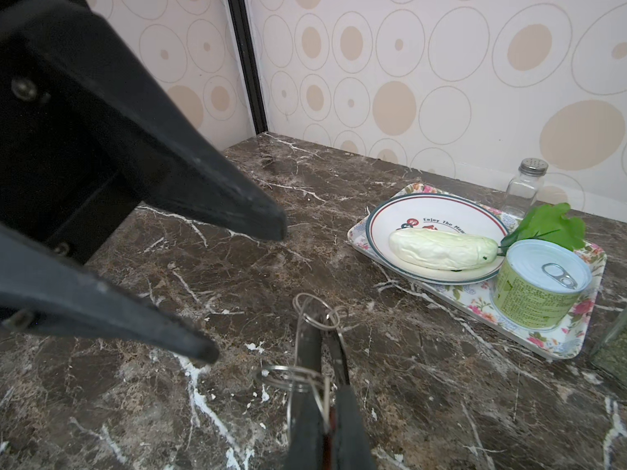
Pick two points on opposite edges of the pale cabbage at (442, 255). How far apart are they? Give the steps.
Real size ≈ 4.7 cm
Opposite edges: (440, 270), (446, 231)
Apparent size = sqrt((446 - 440)^2 + (270 - 231)^2) = 39 px
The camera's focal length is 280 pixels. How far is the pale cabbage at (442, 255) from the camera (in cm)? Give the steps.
Depth = focal length * real size / apparent size = 280 * 4.7 / 39 = 33.7 cm
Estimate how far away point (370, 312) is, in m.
0.34
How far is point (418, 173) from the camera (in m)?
0.59
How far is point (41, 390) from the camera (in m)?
0.29
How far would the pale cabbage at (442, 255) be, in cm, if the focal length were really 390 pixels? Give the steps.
Depth = focal length * real size / apparent size = 390 * 4.7 / 39 = 47.0 cm
